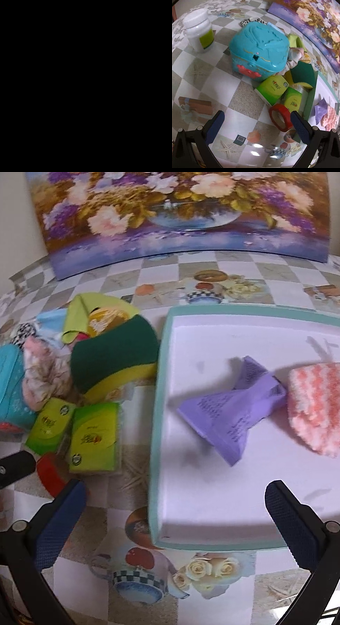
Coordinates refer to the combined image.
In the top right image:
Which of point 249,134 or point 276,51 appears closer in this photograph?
point 276,51

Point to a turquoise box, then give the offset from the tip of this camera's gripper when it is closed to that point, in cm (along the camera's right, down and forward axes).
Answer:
[258, 51], offset (0.2, -8.1, -3.9)

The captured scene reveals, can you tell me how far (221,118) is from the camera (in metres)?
0.091

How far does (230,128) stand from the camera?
136mm

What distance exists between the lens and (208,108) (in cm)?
13.4

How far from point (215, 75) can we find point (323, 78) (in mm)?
340

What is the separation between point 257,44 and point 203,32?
11.4cm

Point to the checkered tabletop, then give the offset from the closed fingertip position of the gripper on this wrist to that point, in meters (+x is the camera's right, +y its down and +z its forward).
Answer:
(196, 82), offset (-0.130, -0.047, 0.009)

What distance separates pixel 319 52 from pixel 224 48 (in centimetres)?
43.8

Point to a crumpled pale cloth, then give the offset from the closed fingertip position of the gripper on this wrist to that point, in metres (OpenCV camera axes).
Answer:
(294, 58), offset (0.064, -0.088, -0.008)

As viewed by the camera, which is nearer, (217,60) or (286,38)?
(286,38)

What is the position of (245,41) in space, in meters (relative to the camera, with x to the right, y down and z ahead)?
(-0.013, -0.053, 0.089)

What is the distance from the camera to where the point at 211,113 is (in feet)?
0.438

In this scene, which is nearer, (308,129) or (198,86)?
(308,129)

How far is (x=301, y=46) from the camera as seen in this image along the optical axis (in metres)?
0.182

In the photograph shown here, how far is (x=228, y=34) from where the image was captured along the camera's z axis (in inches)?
7.25

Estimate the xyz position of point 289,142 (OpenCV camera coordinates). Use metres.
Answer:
(0.092, 0.157, 0.158)

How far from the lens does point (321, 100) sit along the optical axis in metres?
0.201

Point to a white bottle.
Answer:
(199, 31)

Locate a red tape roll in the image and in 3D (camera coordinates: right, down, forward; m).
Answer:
(280, 119), at (0.053, 0.077, 0.155)

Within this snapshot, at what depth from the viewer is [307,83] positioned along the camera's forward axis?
0.599 feet

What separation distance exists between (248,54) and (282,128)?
13.9cm

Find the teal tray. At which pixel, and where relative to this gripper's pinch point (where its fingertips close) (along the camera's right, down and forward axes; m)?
(311,98), offset (0.154, -0.004, 0.054)
